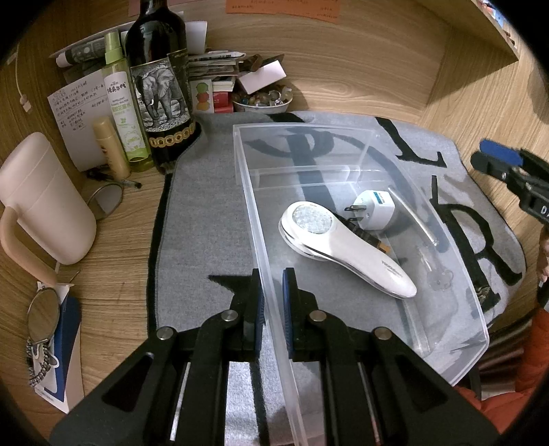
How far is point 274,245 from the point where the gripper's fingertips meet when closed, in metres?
0.07

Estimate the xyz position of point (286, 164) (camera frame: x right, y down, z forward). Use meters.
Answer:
(0.013, -0.066, 0.236)

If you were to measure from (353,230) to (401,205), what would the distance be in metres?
0.06

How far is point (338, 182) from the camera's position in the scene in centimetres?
26.3

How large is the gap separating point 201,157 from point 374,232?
23.5 cm

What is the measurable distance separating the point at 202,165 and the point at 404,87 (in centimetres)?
51.7

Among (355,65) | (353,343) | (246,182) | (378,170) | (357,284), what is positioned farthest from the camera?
(355,65)

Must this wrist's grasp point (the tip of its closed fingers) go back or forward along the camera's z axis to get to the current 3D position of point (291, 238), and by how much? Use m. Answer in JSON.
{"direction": "forward", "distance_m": 0.045}

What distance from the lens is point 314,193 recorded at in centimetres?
24.8

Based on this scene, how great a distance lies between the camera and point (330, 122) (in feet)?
1.18

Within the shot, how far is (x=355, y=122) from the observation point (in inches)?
14.77

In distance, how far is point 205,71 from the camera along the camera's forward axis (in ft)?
0.73

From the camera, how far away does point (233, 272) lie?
184mm

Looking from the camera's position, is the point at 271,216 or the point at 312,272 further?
the point at 271,216

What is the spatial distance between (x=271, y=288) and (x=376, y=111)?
0.53 m

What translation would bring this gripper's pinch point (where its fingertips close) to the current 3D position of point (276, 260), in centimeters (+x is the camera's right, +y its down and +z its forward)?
(0.1, 0.1, 6.3)

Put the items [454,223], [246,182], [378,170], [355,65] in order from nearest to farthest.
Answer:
[246,182] → [378,170] → [454,223] → [355,65]

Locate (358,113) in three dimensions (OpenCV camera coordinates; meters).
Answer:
(0.205, -0.267, 0.441)

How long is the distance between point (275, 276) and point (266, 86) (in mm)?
298

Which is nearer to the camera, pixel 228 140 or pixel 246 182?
pixel 246 182

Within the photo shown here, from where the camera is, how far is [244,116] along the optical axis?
29.7 centimetres

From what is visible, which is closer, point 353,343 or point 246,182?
point 353,343

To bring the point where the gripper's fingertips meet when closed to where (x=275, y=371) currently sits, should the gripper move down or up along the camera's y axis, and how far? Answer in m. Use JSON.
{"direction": "down", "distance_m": 0.082}

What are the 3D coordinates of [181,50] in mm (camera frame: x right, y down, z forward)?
(-98, -179, 151)

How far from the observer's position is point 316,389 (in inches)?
5.02

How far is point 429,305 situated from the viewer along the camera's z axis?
0.545 feet

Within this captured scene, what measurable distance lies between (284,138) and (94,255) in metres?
0.26
